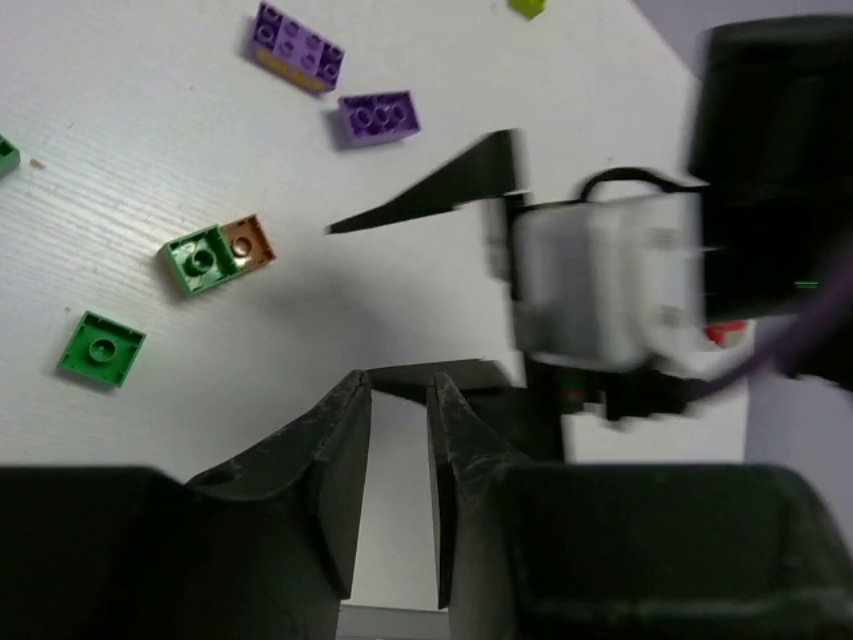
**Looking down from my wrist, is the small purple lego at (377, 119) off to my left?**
yes

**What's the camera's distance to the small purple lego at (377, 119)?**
382mm

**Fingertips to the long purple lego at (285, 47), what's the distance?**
294mm

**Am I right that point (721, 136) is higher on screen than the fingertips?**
yes

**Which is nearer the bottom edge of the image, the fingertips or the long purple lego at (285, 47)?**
the fingertips

